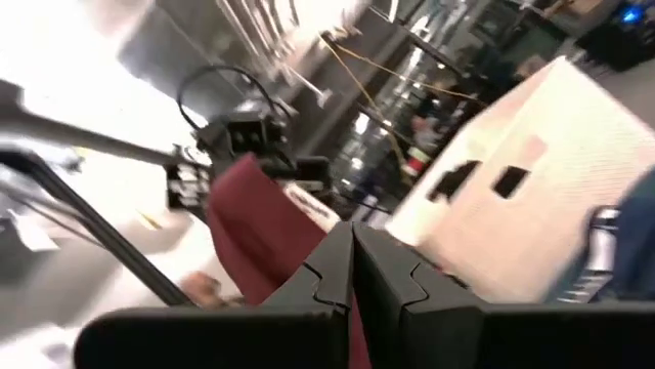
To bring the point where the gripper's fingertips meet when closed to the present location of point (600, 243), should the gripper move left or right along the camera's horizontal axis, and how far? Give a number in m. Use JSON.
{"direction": "right", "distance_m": 0.230}

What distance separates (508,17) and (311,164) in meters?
5.781

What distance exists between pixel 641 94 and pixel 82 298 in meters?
5.210

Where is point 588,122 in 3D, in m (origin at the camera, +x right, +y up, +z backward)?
(0.305, 0.073, -0.381)

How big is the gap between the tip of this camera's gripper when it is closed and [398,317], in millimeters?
45

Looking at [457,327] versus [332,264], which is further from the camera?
[332,264]

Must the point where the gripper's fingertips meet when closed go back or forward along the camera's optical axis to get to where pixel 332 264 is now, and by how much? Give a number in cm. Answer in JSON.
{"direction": "back", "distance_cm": 3.5}

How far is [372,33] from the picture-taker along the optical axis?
5.036 m

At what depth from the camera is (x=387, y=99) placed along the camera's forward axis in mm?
4999

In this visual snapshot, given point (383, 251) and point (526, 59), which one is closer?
point (383, 251)

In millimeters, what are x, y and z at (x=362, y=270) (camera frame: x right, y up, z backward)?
(10, -23, -89)

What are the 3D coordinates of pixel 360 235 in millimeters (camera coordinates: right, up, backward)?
(10, -14, -94)

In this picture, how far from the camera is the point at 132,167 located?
3573 millimetres

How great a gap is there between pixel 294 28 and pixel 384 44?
4.546 ft

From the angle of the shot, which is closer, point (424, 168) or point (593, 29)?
point (593, 29)

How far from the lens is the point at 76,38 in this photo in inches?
104.31

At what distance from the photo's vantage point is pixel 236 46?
4.226 meters

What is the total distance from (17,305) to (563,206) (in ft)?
12.399

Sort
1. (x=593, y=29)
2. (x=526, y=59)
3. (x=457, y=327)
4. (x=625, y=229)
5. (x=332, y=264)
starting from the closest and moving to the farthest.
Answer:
(x=457, y=327) < (x=332, y=264) < (x=625, y=229) < (x=593, y=29) < (x=526, y=59)

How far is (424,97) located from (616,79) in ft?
7.273

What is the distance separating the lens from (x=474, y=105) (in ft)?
16.046

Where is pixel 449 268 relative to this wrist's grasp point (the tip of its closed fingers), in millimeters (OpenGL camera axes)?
(136, -79, -284)

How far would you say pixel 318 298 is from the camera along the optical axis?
0.060m

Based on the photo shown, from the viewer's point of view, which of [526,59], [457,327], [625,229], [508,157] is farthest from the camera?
[526,59]

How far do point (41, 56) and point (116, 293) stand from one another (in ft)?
7.202

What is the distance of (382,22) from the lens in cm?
502.8

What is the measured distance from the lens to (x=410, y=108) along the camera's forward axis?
16.312ft
